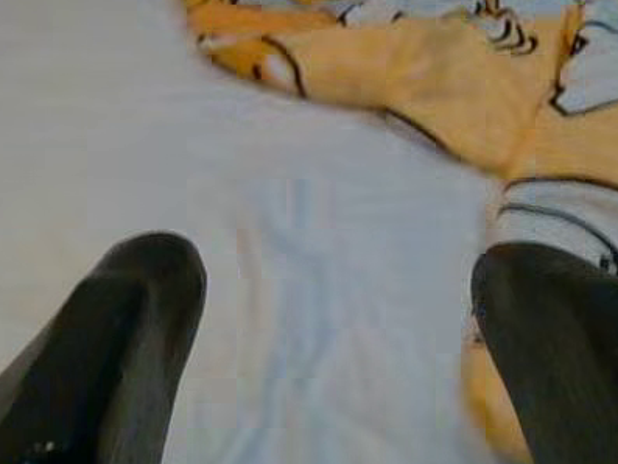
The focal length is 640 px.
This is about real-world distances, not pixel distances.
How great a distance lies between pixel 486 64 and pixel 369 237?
212mm

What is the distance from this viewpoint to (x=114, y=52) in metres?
0.57

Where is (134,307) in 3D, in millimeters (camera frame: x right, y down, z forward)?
(-20, 9, 74)

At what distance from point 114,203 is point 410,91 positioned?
0.24 meters

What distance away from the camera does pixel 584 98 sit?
468mm

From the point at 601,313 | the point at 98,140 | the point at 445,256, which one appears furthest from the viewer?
the point at 98,140

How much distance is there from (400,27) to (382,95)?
0.09 metres

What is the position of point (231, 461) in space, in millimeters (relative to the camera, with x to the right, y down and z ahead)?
(-36, 107, 300)

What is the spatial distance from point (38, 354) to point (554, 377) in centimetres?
6.1

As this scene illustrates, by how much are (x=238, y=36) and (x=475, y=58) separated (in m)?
0.21

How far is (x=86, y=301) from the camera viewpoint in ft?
0.25

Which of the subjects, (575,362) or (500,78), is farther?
(500,78)

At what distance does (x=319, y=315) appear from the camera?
352 mm

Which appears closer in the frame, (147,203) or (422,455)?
(422,455)

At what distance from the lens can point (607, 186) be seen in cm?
40.7

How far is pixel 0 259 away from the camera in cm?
36.8

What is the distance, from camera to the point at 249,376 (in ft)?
1.07

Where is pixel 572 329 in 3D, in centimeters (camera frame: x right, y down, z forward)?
(3.1, 1.2, 7.7)

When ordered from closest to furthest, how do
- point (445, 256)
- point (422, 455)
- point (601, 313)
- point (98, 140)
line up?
point (601, 313), point (422, 455), point (445, 256), point (98, 140)

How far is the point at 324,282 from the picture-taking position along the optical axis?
0.37 metres

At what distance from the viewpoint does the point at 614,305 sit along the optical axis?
0.08m

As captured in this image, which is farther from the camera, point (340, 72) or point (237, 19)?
point (237, 19)

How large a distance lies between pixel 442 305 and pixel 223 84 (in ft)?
0.93
